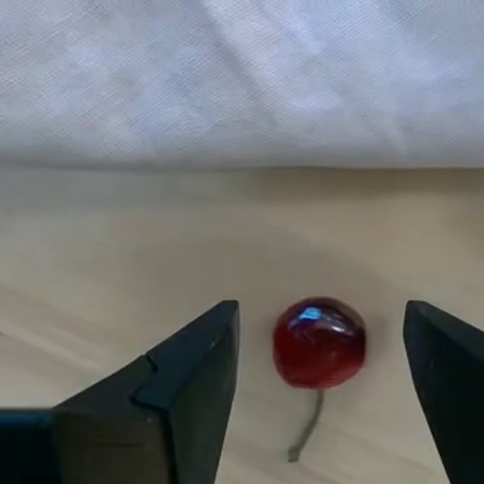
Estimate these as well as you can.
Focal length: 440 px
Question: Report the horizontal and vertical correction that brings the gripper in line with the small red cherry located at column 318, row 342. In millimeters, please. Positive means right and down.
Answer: -4, 2

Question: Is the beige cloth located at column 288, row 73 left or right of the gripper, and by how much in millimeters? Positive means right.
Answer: -11

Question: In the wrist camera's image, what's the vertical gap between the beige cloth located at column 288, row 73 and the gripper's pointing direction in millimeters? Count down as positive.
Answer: -58

